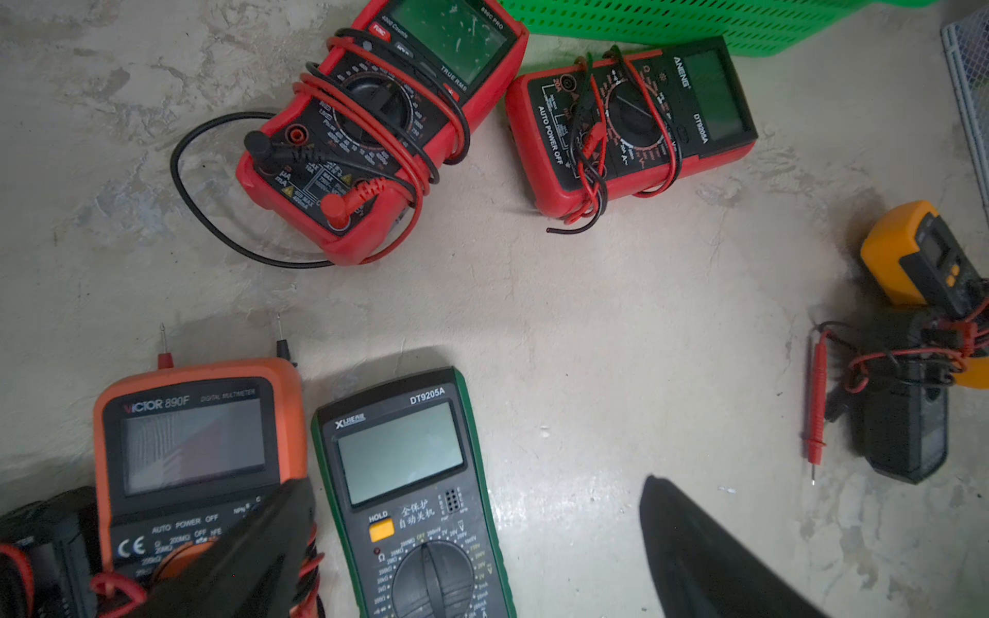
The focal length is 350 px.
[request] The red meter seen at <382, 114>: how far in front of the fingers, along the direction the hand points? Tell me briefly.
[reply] The approach-axis offset between the TCP and the red meter seen at <382, 114> is 12.5 centimeters.
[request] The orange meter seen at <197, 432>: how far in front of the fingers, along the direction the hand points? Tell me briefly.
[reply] The approach-axis offset between the TCP and the orange meter seen at <197, 432> is 5.1 centimeters.
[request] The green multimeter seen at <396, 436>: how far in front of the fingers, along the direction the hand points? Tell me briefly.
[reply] The approach-axis offset between the TCP and the green multimeter seen at <396, 436> is 7.4 centimeters.
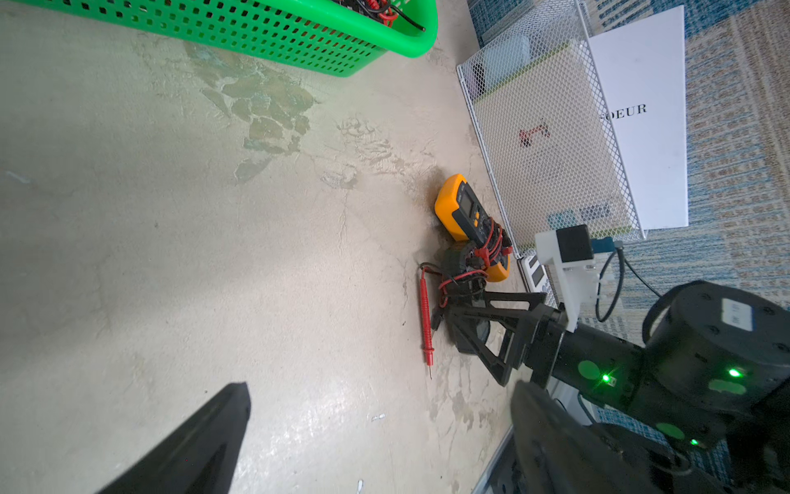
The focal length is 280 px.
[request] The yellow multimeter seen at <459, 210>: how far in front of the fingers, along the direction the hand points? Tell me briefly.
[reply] The approach-axis offset between the TCP and the yellow multimeter seen at <459, 210> is 24.7 centimeters.
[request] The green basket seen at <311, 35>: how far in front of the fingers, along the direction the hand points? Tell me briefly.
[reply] The approach-axis offset between the TCP and the green basket seen at <311, 35> is 19.6 centimeters.
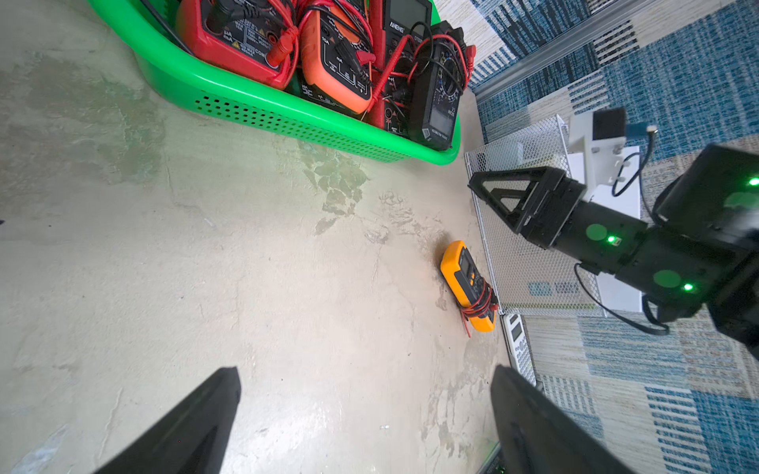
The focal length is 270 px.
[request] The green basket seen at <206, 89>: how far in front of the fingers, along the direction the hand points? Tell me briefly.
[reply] The approach-axis offset between the TCP and the green basket seen at <206, 89> is 11.5 centimeters.
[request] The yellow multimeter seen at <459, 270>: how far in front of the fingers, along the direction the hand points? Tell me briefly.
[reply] The approach-axis offset between the TCP and the yellow multimeter seen at <459, 270> is 27.6 centimeters.
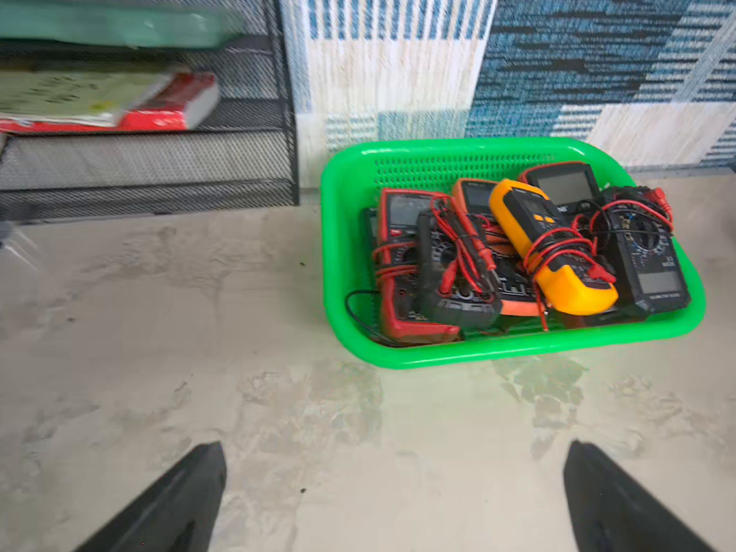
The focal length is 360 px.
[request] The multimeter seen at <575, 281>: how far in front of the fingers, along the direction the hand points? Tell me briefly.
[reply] The approach-axis offset between the TCP and the multimeter seen at <575, 281> is 18.6 centimeters.
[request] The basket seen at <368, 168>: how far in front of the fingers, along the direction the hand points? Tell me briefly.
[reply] The approach-axis offset between the TCP and the basket seen at <368, 168> is 36.0 centimeters.
